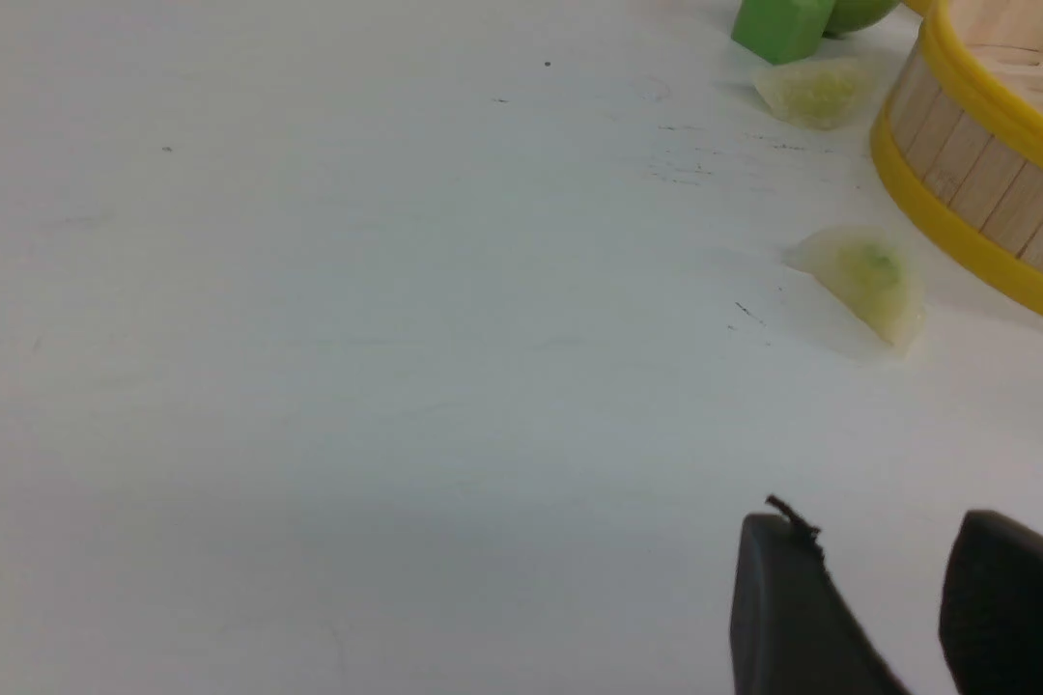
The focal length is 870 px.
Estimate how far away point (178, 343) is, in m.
0.261
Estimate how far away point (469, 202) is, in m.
0.337
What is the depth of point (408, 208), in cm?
32.8
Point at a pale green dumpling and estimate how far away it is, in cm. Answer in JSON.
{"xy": [848, 257], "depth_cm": 34.4}
